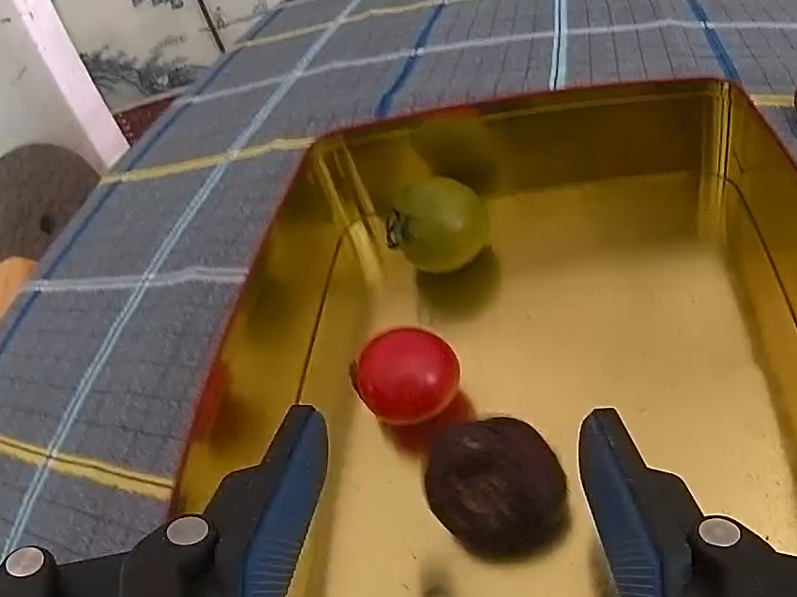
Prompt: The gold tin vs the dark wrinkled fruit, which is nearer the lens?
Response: the dark wrinkled fruit

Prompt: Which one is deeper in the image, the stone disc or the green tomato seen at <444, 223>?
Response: the stone disc

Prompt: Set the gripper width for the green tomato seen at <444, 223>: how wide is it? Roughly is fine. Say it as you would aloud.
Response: thirty-eight millimetres

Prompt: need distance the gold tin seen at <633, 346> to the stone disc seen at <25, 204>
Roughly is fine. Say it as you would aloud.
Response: one thousand five hundred fifty millimetres

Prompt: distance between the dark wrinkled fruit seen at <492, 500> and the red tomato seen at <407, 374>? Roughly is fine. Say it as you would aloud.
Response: forty-six millimetres

